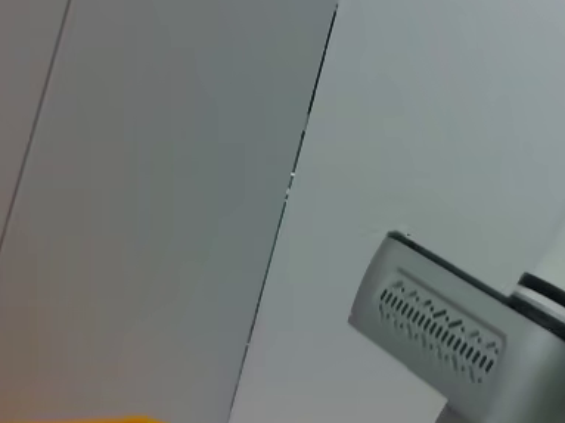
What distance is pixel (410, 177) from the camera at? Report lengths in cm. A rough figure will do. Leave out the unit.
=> 92
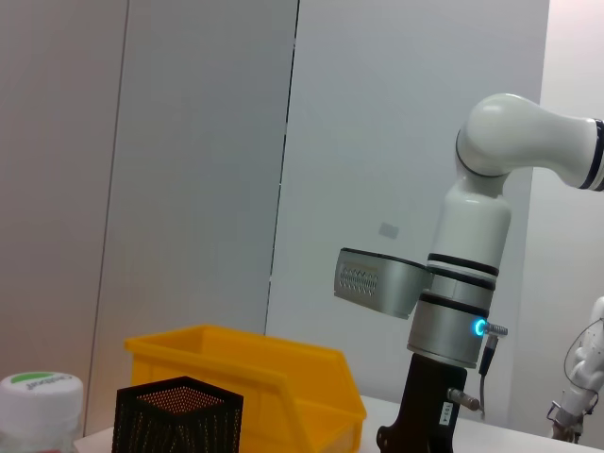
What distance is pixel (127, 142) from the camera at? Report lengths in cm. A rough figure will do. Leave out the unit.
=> 65
